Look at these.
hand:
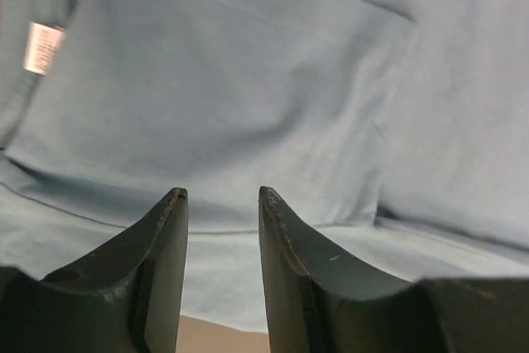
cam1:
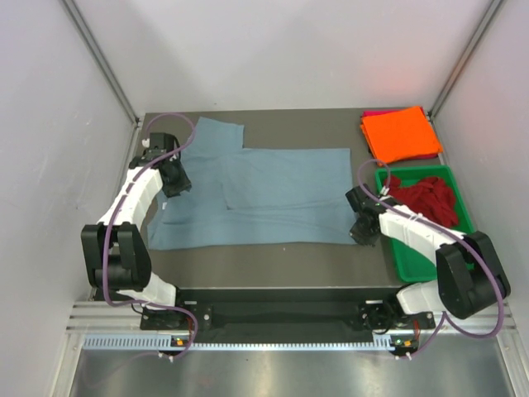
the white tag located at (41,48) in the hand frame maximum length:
0.025 metres.
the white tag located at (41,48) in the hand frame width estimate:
0.015 metres.
